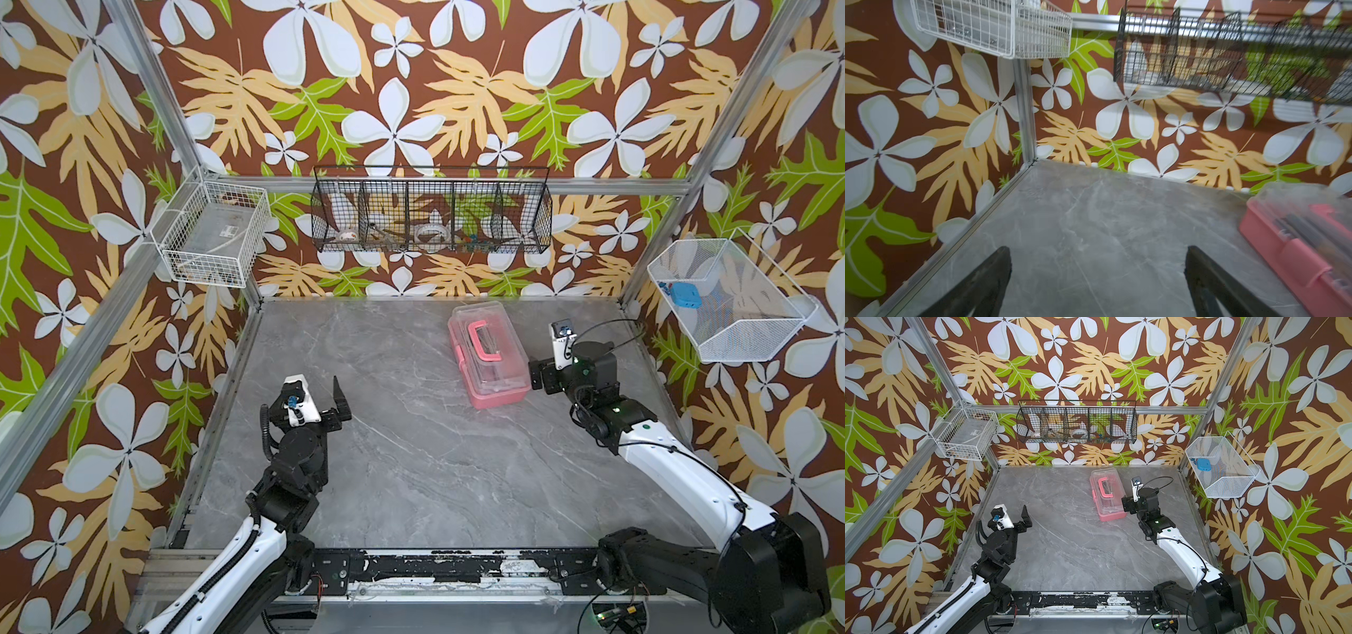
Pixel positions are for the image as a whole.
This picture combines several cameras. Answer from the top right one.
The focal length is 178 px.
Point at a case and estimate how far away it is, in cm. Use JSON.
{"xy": [1297, 241], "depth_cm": 30.0}
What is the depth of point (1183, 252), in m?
0.360
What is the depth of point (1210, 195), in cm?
52.8
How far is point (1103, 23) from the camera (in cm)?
44.3
